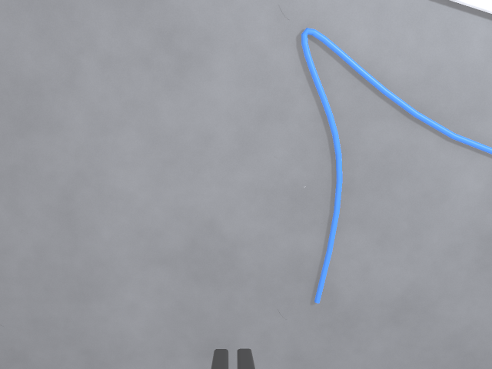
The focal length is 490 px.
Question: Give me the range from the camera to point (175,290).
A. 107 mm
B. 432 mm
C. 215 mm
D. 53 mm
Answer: B

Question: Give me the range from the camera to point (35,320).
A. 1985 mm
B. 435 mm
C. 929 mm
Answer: B

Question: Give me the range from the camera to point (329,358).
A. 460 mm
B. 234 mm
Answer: A

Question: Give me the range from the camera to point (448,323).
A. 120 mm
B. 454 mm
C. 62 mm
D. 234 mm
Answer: B

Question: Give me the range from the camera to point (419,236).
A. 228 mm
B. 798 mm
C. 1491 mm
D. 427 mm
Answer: D

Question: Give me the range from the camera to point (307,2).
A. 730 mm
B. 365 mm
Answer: B

